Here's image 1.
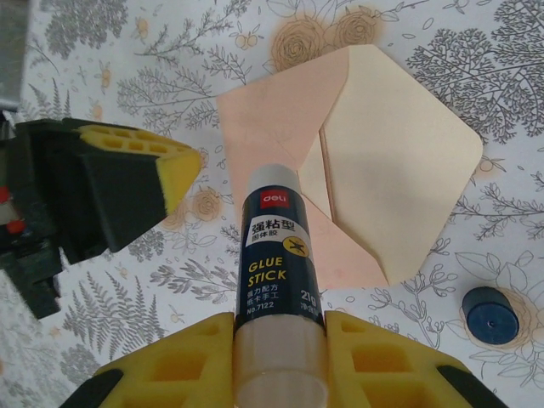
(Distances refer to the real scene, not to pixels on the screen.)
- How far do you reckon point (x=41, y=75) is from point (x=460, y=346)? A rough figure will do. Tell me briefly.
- 467 millimetres
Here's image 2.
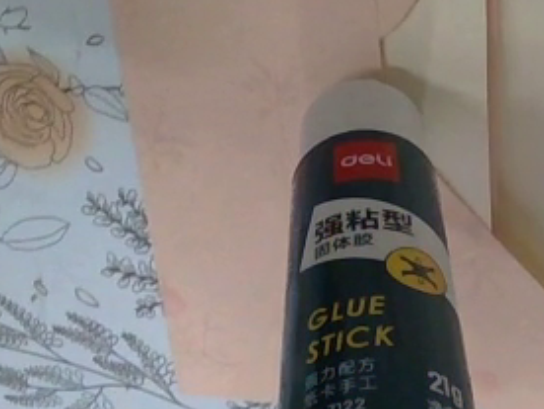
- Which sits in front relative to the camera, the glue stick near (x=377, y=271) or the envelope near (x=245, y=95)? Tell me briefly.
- Pretty sure it's the glue stick.
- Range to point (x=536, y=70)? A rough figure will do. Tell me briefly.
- Roughly 145 millimetres from the viewpoint.
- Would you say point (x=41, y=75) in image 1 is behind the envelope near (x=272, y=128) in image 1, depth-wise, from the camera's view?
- Yes.
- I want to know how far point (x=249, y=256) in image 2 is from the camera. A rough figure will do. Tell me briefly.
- Roughly 182 millimetres from the viewpoint.
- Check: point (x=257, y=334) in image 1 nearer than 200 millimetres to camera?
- Yes.
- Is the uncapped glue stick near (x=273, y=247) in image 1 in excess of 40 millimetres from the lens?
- Yes.
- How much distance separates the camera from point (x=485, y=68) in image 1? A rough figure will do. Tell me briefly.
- Close to 191 millimetres.
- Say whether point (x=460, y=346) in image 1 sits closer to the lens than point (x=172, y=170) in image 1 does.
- No.
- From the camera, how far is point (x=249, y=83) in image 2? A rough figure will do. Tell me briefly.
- I'd say 166 millimetres.
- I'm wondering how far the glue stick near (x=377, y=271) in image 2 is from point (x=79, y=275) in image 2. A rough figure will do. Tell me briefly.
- Straight line: 123 millimetres.
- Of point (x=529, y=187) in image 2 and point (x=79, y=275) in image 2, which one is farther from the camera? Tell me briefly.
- Point (x=79, y=275) in image 2, I'd say.
